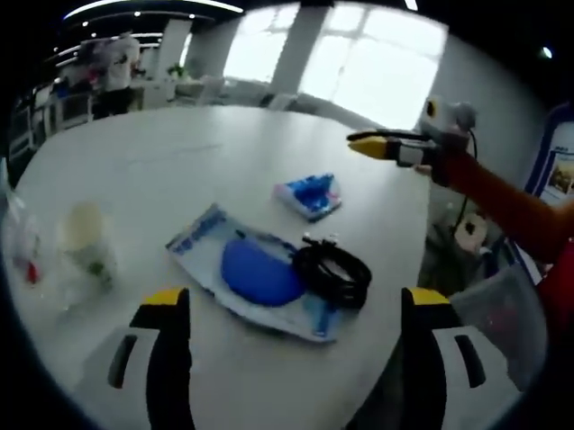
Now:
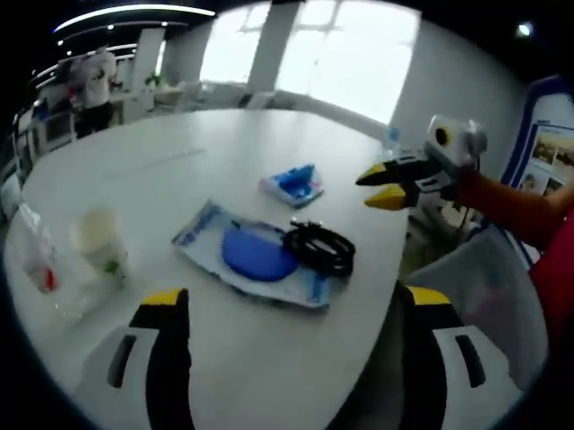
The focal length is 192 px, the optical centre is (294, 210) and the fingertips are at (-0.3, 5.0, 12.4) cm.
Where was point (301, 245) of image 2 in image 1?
[311, 266]
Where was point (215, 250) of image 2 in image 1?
[213, 263]
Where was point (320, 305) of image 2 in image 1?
[326, 340]
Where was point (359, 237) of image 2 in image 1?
[376, 261]
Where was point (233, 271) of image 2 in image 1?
[231, 289]
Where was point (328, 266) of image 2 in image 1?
[339, 295]
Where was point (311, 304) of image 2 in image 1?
[316, 338]
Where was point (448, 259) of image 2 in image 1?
[468, 296]
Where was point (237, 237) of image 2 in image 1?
[240, 249]
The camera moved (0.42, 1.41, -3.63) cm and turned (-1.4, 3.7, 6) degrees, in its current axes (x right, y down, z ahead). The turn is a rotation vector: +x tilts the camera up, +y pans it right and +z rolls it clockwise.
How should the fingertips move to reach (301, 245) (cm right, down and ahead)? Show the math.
In image 1: (311, 266)
Lens distortion: too large to triangulate
Depth ~ 25.7 cm
Right of the camera = (x - centre x) * depth / focal length = (301 - 294) * 25.7 / 192 = 0.9 cm
Down from the camera = (y - centre y) * depth / focal length = (245 - 210) * 25.7 / 192 = 4.7 cm
Offset = (right, down, depth) - fingertips = (0.9, 4.7, 25.7) - (-0.3, 5.0, 12.4) = (1.2, -0.3, 13.3) cm
Between the fingers? no
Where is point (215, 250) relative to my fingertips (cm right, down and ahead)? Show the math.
In image 1: (213, 263)
Lens distortion: too large to triangulate
Depth ~ 23.6 cm
Right of the camera ~ -10.4 cm
Down from the camera ~ 5.3 cm
Offset = (right, down, depth) - fingertips = (-10.4, 5.3, 23.6) - (-0.3, 5.0, 12.4) = (-10.1, 0.3, 11.2) cm
Between the fingers? no
